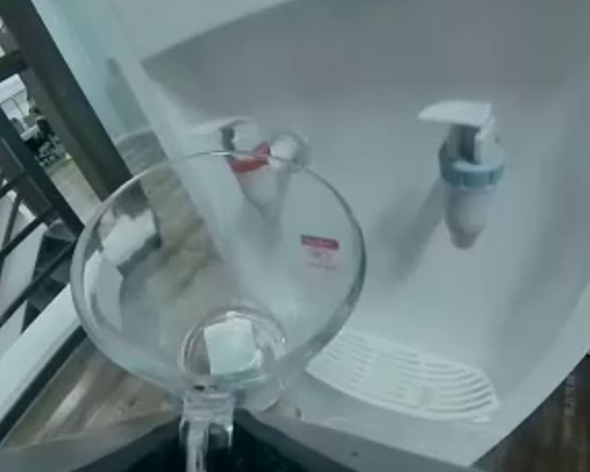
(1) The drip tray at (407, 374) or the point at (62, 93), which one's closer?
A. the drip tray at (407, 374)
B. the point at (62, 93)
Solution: A
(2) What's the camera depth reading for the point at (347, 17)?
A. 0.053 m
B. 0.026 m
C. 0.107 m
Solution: C
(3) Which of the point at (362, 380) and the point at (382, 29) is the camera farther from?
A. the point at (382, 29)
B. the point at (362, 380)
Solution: B
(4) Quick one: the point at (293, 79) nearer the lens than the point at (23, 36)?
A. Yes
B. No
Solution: A
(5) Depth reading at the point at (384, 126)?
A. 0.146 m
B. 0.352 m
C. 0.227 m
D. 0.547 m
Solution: A
